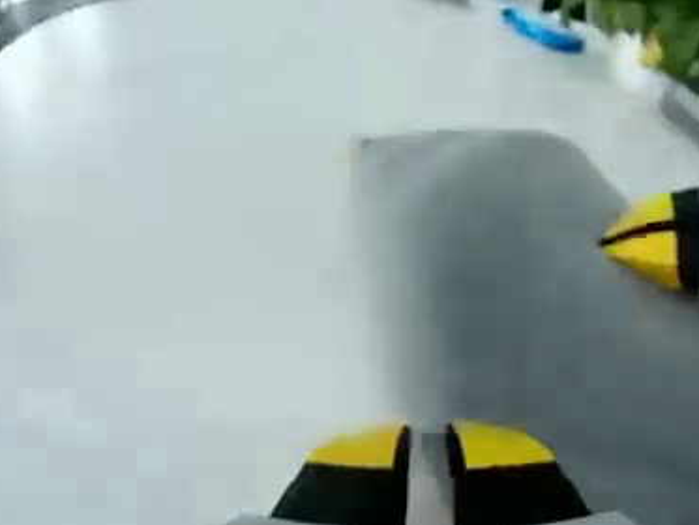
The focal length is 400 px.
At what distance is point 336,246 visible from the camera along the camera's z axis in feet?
0.655

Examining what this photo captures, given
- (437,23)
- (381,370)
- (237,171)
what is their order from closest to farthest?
(381,370) → (237,171) → (437,23)

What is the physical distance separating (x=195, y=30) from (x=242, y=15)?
98mm

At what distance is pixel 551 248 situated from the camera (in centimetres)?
18.4

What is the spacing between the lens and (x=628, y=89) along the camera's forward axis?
0.492 m

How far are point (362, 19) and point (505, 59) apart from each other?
22.9 centimetres

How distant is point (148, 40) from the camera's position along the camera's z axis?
45.5 cm

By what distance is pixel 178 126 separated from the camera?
0.917ft

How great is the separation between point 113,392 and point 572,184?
0.909 ft

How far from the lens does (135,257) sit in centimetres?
18.8

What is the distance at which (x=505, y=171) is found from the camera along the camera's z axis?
0.230 meters

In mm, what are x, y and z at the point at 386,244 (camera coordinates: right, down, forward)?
(19, -9, 202)

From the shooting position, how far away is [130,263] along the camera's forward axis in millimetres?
185

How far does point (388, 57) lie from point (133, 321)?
38.6 cm

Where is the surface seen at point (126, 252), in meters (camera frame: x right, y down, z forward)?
(-0.121, -0.005, 0.190)

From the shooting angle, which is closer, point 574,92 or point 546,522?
point 546,522

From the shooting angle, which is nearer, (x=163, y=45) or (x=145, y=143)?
(x=145, y=143)

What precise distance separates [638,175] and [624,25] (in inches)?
11.70

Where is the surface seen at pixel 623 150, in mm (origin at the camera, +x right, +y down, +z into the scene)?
(267, -113, 316)

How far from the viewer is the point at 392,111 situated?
310 mm

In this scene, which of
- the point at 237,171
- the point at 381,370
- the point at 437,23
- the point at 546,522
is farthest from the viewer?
the point at 437,23

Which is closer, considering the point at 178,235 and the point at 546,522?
the point at 546,522

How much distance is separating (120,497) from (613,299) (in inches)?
9.02
